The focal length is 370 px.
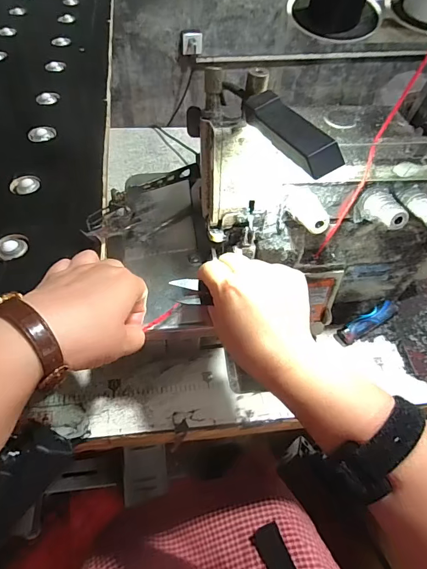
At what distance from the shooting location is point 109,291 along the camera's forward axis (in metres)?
0.241

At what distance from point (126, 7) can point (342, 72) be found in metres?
1.171

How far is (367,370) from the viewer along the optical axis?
0.438 meters

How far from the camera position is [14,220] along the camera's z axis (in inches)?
15.02

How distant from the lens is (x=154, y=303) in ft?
1.131

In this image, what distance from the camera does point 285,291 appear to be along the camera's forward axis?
0.298 metres

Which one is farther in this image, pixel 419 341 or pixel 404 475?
pixel 419 341

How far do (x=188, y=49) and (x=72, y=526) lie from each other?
1.811 meters

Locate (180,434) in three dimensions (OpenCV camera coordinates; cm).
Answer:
(-3.4, 15.1, 38.4)

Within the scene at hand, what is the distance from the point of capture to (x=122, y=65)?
64.25 inches

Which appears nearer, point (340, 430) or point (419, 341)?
point (340, 430)

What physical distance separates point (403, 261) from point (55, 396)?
1.302 ft

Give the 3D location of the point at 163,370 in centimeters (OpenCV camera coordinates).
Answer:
(-5.5, 9.3, 41.1)

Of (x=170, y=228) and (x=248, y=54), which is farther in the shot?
(x=248, y=54)

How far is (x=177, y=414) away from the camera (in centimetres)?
38.7

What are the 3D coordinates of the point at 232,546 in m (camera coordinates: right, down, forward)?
(0.025, 0.353, 0.523)

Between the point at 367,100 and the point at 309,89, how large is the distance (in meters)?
0.371

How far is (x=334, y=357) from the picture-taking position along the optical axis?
1.465ft

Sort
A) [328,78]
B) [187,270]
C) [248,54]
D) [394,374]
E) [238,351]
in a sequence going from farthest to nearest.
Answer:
[328,78] > [248,54] > [394,374] > [187,270] > [238,351]

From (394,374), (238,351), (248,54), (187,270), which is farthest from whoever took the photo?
(248,54)

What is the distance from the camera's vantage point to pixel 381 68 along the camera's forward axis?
1.967 metres

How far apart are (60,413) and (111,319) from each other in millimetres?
204

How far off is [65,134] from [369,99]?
6.956ft
